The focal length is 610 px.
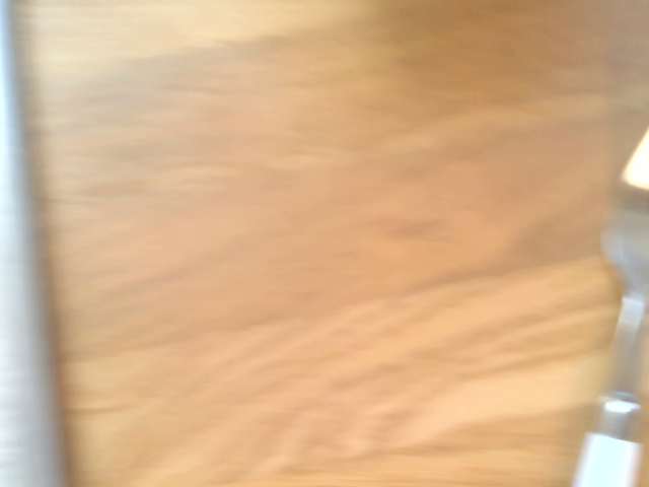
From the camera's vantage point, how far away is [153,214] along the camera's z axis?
0.246 meters

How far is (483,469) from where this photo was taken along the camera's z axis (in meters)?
0.242

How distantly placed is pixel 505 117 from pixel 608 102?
0.043 meters

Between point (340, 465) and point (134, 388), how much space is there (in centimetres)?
8.5

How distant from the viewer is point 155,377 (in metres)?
0.241

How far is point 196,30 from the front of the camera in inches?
9.97

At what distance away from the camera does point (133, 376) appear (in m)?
0.241

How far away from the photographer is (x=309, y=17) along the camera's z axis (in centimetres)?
25.4

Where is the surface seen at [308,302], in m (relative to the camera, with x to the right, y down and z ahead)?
(-0.007, 0.026, 0.244)

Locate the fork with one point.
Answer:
(617, 395)

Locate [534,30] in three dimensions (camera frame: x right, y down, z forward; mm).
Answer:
(86, -85, 255)

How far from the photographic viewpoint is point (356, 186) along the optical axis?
0.248m

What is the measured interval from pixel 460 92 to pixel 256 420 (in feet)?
0.508

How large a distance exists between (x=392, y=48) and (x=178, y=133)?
94 millimetres

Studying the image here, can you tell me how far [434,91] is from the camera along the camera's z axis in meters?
0.252
